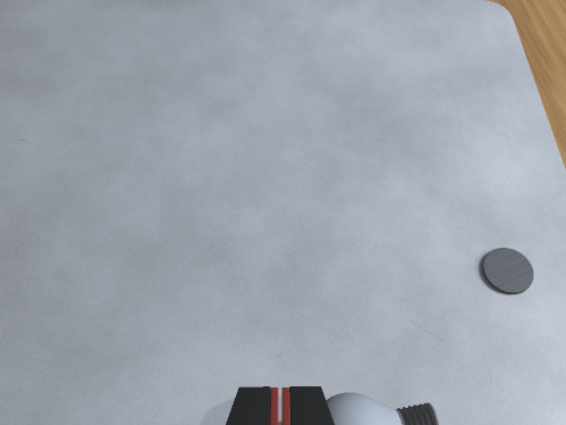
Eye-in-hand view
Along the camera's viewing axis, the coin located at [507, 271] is 267 mm out.
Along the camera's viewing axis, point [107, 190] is 282 mm out.
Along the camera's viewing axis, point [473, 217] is 283 mm out.
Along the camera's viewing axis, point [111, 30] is 332 mm out.
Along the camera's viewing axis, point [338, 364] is 246 mm out.
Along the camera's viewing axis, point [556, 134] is 309 mm out.
